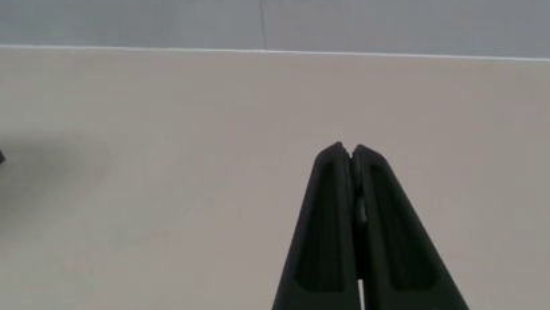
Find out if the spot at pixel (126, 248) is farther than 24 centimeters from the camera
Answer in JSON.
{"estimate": true}
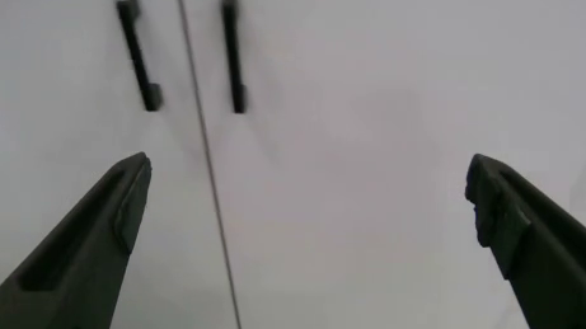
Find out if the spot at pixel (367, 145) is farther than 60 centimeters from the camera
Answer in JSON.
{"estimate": false}
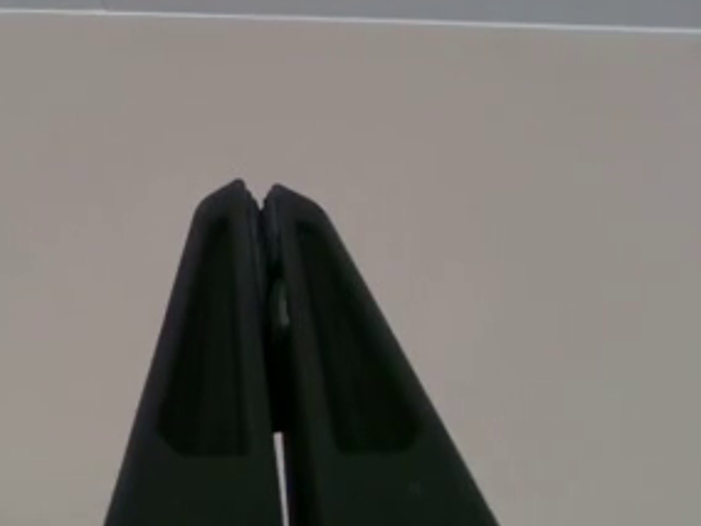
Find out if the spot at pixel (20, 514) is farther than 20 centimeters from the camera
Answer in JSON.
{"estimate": true}
